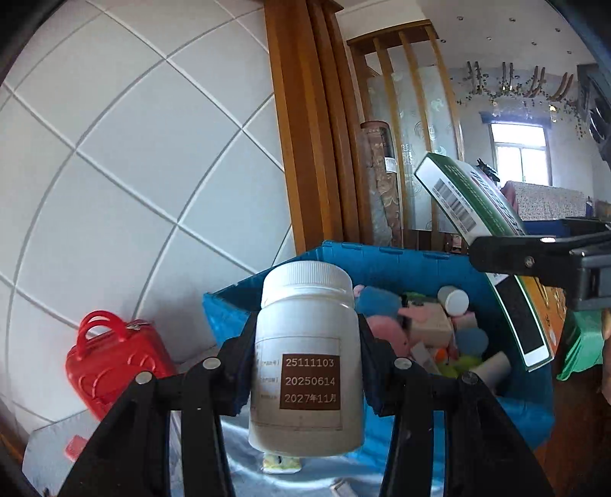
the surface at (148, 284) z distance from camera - 58 centimetres
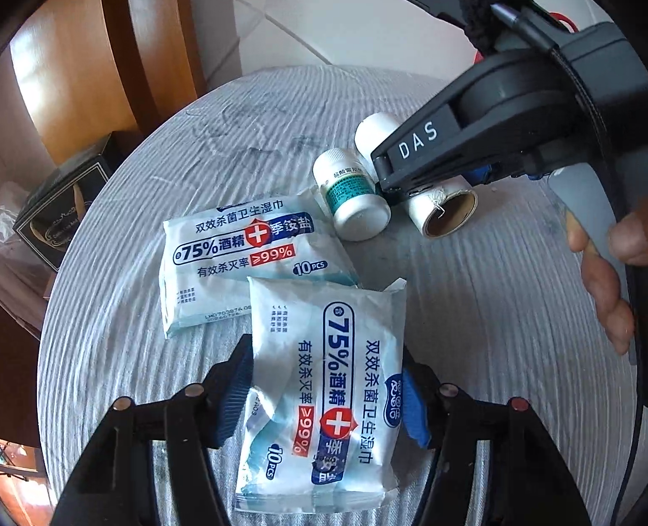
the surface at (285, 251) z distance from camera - 12 centimetres
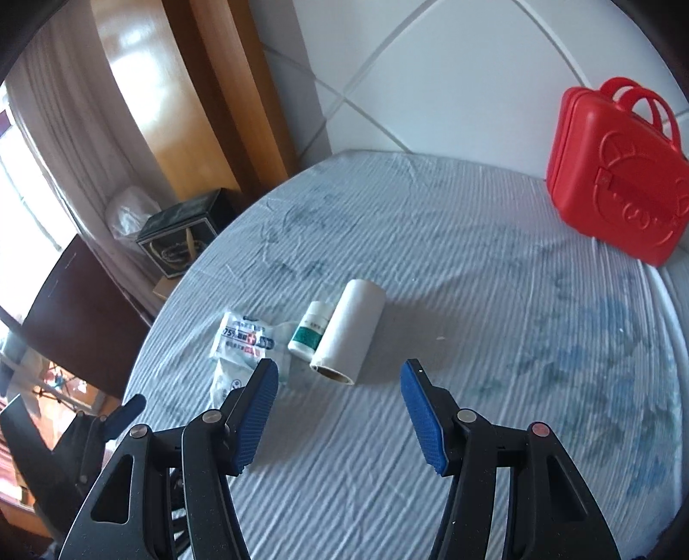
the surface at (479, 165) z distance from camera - 44 centimetres
